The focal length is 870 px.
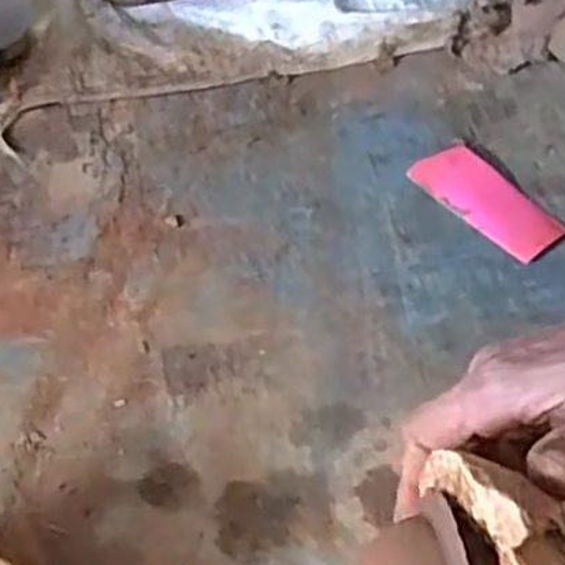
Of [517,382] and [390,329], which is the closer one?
[517,382]

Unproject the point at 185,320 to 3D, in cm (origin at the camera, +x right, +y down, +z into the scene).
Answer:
(-6.3, 2.5, 55.6)

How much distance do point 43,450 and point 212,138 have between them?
270mm

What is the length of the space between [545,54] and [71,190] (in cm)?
37.4

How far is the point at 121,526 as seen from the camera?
1.558 feet

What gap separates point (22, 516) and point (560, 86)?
0.494 meters

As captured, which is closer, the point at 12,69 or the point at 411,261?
the point at 411,261

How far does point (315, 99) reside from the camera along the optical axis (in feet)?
2.215

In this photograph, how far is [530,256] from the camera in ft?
1.899

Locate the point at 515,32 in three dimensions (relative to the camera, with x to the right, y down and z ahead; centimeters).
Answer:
(18.0, -19.5, 69.3)

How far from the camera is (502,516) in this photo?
277 millimetres

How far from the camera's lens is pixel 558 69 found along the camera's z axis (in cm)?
67.6

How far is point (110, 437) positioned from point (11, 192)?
0.727 ft

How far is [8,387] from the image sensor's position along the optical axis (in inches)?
20.82

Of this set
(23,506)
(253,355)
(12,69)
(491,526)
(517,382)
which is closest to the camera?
(491,526)

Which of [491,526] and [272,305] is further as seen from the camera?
[272,305]

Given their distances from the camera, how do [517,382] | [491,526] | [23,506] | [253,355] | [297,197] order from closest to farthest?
[491,526]
[517,382]
[23,506]
[253,355]
[297,197]

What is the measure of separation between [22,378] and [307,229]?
215 millimetres

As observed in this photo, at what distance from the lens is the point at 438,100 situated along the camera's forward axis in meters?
0.673

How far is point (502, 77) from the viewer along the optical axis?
67.9 centimetres

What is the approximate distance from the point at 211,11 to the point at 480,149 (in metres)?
0.257

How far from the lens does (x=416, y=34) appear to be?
27.97 inches

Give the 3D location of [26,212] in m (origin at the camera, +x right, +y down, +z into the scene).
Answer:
(-0.186, -0.051, 0.617)
